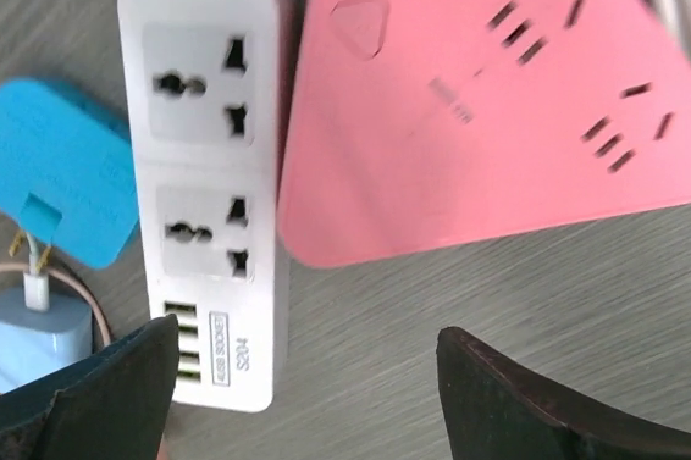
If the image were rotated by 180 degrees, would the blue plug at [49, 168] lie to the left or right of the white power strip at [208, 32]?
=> right
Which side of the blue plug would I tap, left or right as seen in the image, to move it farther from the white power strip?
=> right
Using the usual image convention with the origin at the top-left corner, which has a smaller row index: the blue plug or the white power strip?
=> the white power strip
